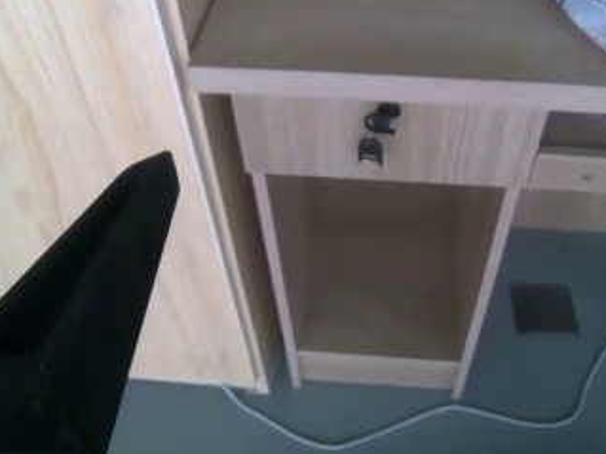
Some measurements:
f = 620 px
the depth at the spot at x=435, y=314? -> 102.0 centimeters
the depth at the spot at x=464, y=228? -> 95.7 centimeters
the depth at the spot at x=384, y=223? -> 112.6 centimeters
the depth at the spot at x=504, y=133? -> 57.6 centimeters
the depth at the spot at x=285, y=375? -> 109.4 centimeters
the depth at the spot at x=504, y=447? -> 100.0 centimeters
